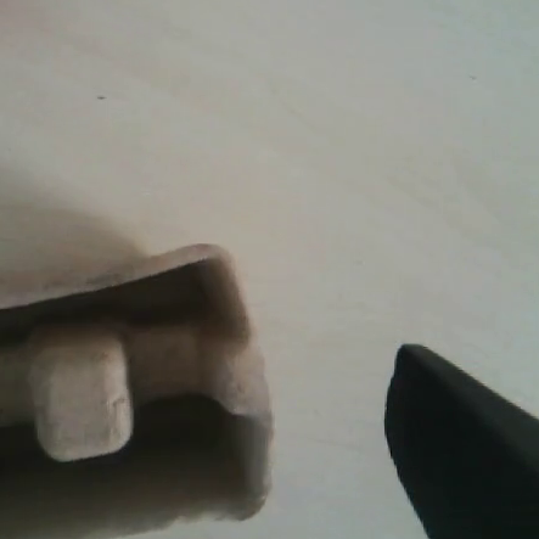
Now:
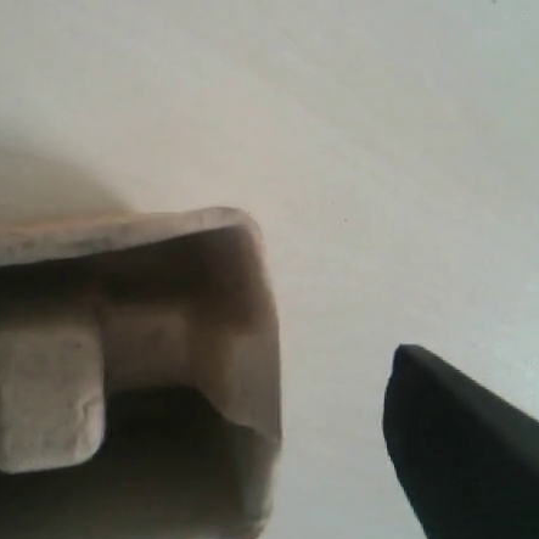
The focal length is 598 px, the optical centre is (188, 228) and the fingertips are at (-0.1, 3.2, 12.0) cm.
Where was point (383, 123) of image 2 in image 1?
[382, 179]
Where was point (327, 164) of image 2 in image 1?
[333, 214]
